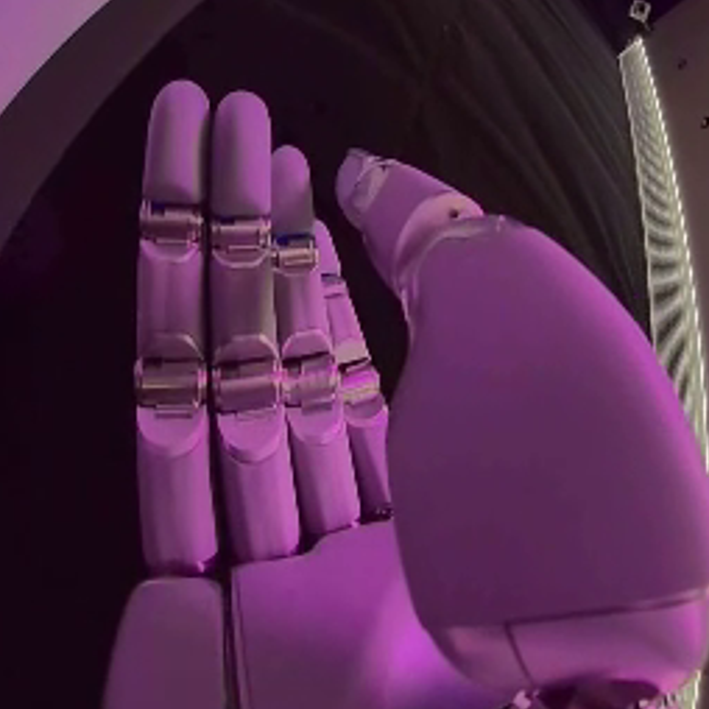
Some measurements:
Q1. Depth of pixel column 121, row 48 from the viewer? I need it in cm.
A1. 25.7 cm

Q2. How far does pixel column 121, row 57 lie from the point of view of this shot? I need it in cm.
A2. 26.6 cm

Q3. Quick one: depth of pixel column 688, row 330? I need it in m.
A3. 1.120 m

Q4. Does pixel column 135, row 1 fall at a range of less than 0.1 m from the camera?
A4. No

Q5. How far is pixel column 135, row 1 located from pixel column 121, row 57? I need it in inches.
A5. 1.9 in

